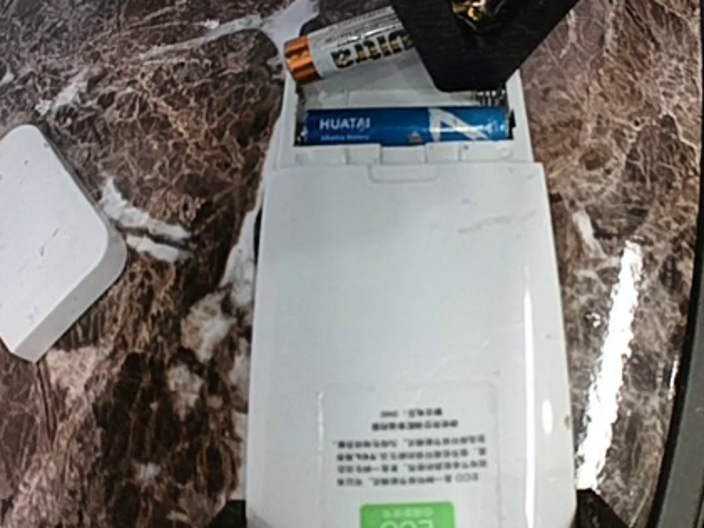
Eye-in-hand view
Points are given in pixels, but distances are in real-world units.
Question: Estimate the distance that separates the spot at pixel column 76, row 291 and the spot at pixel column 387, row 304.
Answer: 6.9 cm

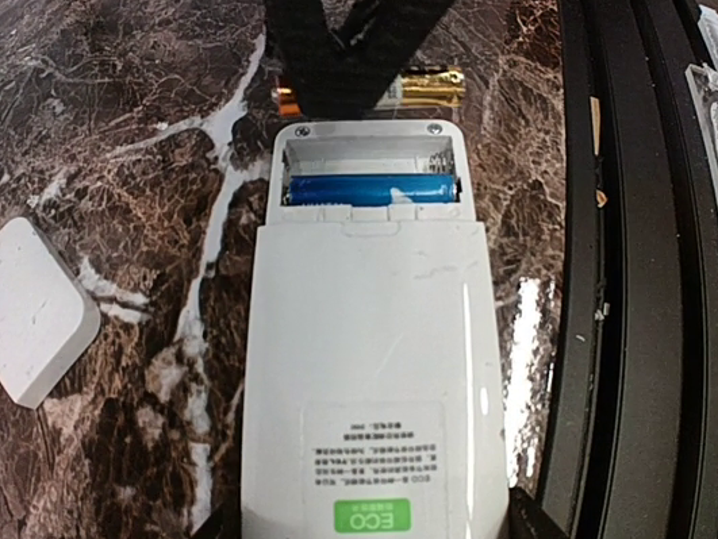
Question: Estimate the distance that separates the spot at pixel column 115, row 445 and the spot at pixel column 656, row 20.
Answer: 27.0 cm

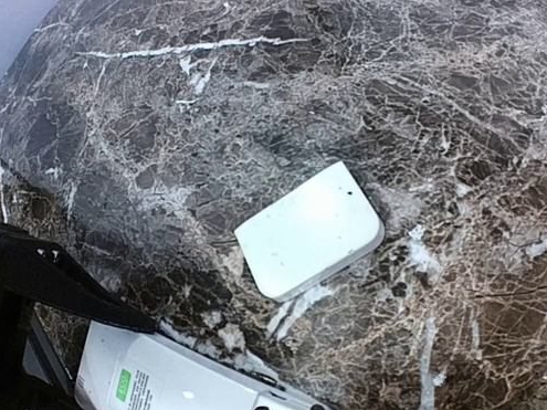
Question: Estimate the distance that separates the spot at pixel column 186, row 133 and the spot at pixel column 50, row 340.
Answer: 16.3 cm

